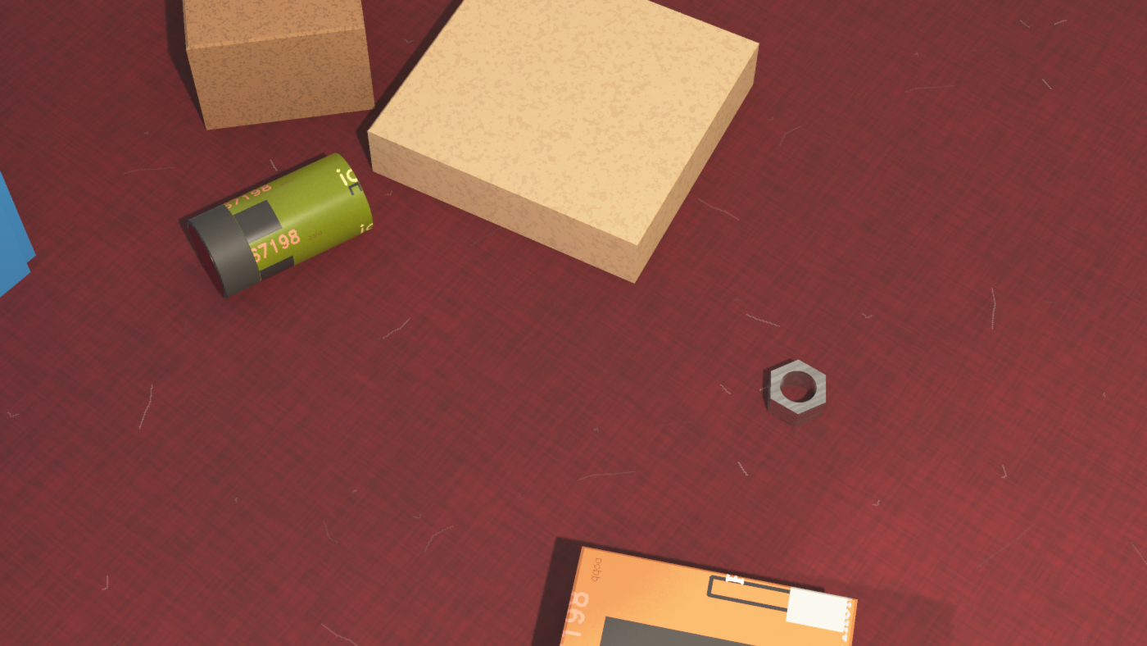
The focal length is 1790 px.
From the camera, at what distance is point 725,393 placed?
0.532 meters

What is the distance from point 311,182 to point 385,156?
0.032 metres

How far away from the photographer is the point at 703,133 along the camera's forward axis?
21.91 inches

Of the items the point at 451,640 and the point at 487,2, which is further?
the point at 487,2

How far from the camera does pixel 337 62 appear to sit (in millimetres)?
565

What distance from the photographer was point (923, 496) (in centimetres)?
51.4

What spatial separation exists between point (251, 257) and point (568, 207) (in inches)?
3.75

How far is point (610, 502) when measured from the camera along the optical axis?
0.512m

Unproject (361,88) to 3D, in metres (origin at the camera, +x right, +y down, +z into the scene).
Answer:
(-0.068, -0.075, 0.577)

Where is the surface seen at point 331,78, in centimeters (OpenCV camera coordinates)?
(-7.7, -7.8, 57.0)

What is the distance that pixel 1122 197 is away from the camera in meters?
0.572

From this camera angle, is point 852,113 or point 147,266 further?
point 852,113

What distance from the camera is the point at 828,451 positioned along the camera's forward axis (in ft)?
1.711

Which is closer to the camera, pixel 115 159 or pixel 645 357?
pixel 645 357

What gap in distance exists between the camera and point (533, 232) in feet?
1.823

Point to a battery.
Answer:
(280, 225)

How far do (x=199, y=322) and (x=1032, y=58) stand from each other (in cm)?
28.8

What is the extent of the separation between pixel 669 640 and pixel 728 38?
21.1 centimetres

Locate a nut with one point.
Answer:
(800,379)
